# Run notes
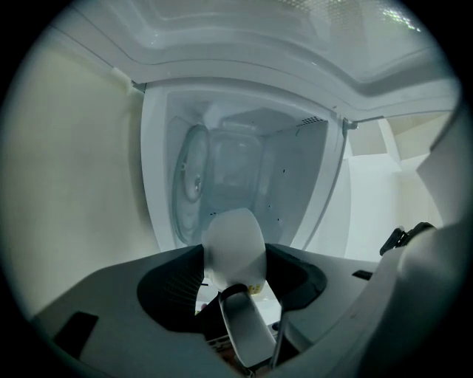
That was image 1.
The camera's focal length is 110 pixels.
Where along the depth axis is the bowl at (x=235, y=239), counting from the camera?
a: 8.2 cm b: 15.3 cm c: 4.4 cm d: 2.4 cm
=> a: 8.2 cm
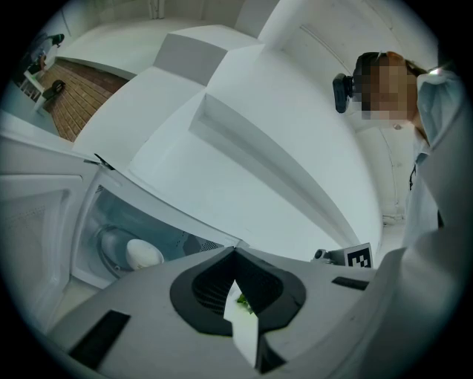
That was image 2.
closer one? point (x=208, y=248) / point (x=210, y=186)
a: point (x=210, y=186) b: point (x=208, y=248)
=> b: point (x=208, y=248)
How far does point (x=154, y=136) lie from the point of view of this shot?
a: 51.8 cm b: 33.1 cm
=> b: 33.1 cm
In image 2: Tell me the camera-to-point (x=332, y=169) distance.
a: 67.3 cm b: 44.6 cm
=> a: 67.3 cm
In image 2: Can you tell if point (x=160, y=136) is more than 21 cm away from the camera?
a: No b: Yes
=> b: Yes
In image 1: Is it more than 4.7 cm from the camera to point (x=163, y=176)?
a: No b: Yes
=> b: Yes
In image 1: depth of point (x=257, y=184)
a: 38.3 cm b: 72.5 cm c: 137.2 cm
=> a: 38.3 cm
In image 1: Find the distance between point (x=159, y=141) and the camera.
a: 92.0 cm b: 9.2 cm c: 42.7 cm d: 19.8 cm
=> b: 9.2 cm
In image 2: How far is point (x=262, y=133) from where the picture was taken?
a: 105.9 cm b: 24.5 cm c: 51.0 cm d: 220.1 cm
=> c: 51.0 cm
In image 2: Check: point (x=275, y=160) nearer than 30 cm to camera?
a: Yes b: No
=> b: No
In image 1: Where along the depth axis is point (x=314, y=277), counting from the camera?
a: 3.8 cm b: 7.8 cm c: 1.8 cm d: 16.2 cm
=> a: 3.8 cm
